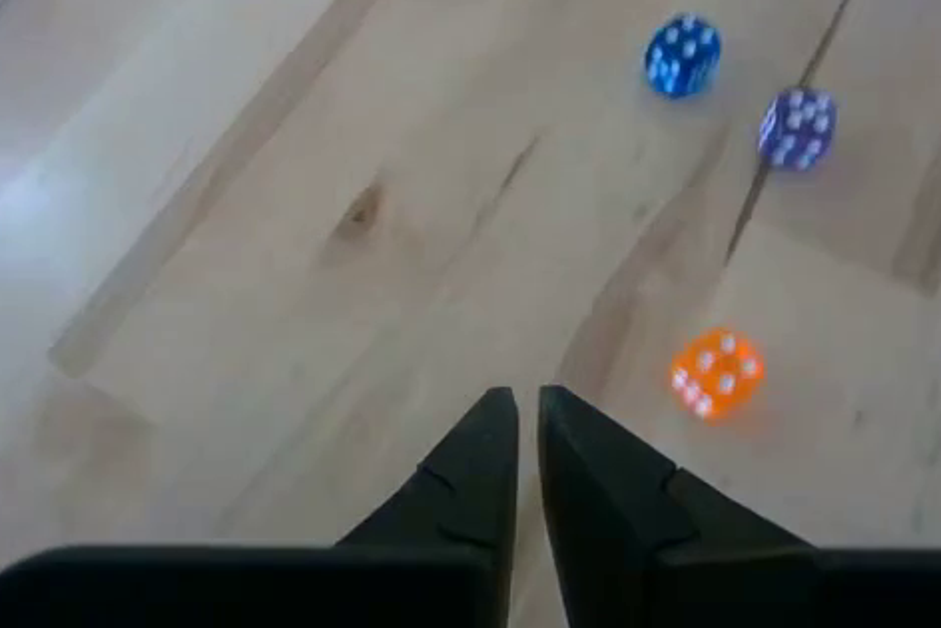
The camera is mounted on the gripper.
Prompt: Suppose the image is cut in two down the middle and only the left piece is saved. Is the small orange die at (718,369) in the saved piece?
(A) yes (B) no
Response: B

Prompt: Which half of the photo, left or right, would you crop off to keep the blue die at (684,52)?
(A) right (B) left
Response: B

Prompt: To move the blue die at (684,52) to the centre of the picture, should it be slid left or right?
(A) right (B) left
Response: B

